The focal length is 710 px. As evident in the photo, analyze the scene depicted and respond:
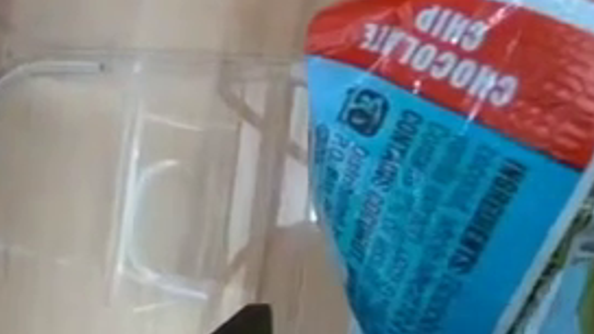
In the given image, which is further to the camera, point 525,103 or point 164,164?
point 164,164

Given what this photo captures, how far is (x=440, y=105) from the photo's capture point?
0.233 ft

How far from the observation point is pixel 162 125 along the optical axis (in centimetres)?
19.5

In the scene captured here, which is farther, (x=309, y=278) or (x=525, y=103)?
(x=309, y=278)

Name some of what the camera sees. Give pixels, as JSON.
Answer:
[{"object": "blue bar", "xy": [481, 230]}]

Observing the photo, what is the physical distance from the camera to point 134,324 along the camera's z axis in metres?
0.19

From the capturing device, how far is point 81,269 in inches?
7.78

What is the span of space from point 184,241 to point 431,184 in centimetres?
13.0

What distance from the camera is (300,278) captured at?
0.605ft

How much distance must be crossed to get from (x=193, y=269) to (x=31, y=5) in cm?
9.1

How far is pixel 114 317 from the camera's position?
0.639ft

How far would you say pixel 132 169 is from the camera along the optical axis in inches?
7.71

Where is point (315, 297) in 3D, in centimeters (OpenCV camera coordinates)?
(0.5, 3.4, 18.4)

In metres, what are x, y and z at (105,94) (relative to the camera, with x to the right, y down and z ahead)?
(-0.054, -0.020, 0.199)

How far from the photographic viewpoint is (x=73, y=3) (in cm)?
20.4

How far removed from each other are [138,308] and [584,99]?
0.15m
